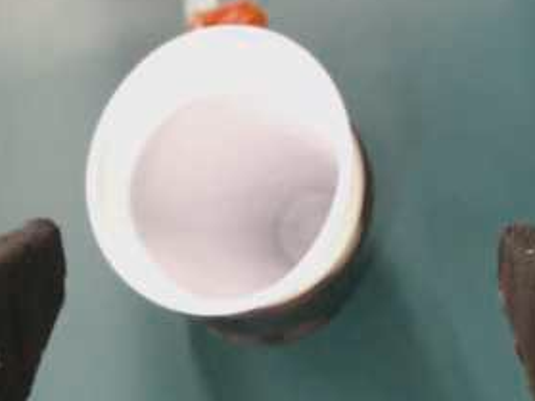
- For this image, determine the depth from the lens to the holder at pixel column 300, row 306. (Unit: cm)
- 35.4cm
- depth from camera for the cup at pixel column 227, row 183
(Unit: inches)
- 14.9in
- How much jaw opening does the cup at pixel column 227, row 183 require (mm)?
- 78mm
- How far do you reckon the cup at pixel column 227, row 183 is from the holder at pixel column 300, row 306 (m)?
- 0.051m
